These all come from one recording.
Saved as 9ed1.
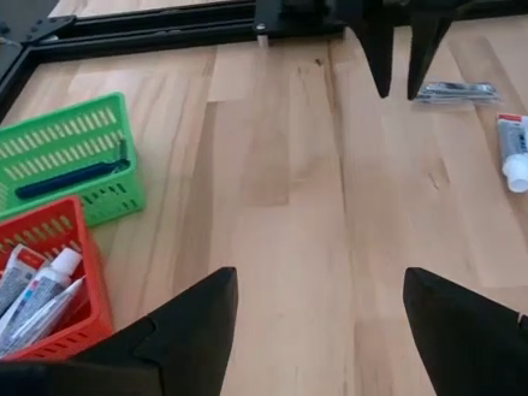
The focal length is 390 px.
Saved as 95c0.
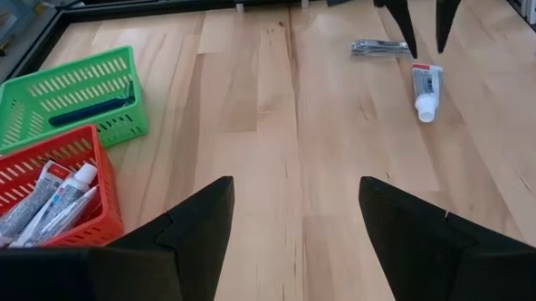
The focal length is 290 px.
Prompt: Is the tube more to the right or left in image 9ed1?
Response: Right.

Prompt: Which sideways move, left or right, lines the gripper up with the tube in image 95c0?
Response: Left.

